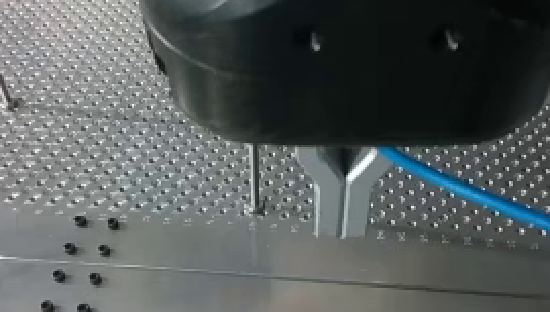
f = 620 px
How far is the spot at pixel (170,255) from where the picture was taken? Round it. 55 centimetres from the camera.
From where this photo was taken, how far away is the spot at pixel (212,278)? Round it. Approximately 54 centimetres.
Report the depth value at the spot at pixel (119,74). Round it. 73 centimetres.
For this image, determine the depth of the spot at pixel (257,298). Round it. Roughly 52 centimetres from the viewpoint.
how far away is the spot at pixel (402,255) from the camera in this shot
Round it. I'd estimate 55 centimetres.
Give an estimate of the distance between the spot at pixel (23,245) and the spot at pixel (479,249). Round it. About 41 centimetres, straight-line.
